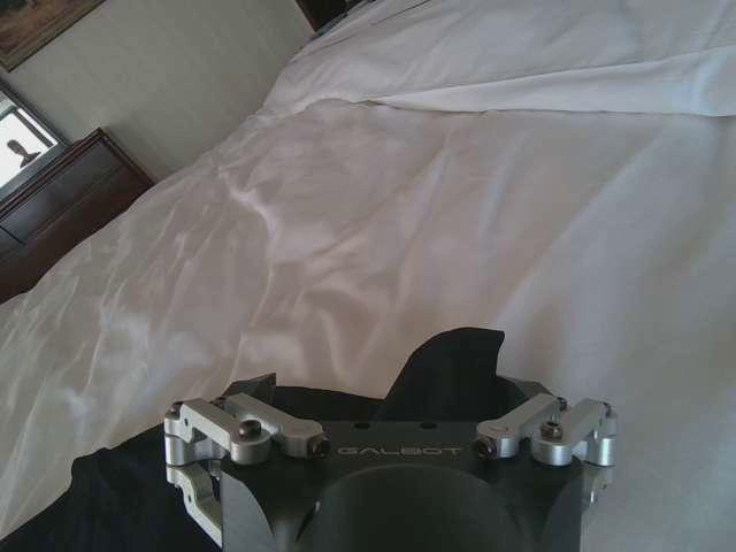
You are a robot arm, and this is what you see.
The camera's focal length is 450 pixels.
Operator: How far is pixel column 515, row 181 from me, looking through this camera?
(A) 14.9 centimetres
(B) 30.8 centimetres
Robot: (B)
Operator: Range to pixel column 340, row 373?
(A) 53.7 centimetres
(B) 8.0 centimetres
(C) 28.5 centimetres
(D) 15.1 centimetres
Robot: (C)
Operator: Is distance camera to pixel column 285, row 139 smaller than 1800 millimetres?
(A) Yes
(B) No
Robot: (A)
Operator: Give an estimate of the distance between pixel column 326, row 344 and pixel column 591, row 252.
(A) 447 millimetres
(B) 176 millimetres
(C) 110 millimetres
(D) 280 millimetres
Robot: (B)
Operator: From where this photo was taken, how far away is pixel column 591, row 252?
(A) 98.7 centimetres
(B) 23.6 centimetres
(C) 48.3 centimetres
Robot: (B)
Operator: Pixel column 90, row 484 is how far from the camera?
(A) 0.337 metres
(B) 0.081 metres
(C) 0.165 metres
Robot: (A)
